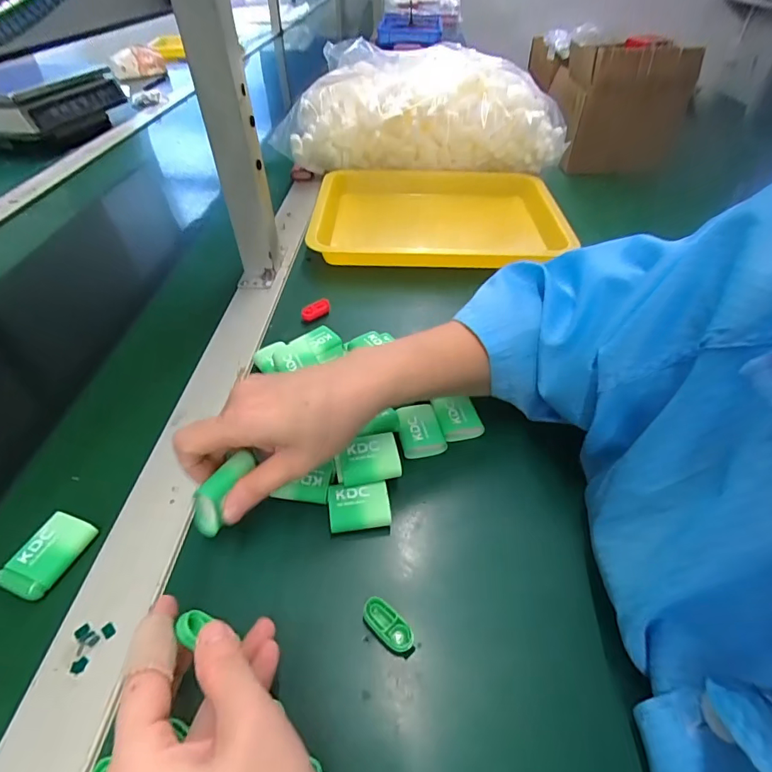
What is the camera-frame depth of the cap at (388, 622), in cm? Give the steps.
Edge pixels: (365, 603), (412, 650)
Actual span across the view ~ 3.9 cm
Span in the image = sqrt((412 - 365)**2 + (650 - 603)**2) = 66 px
Focal length ~ 440 px
Distance = focal length * actual span / span in the image = 440 * 3.9 / 66 = 26.0 cm
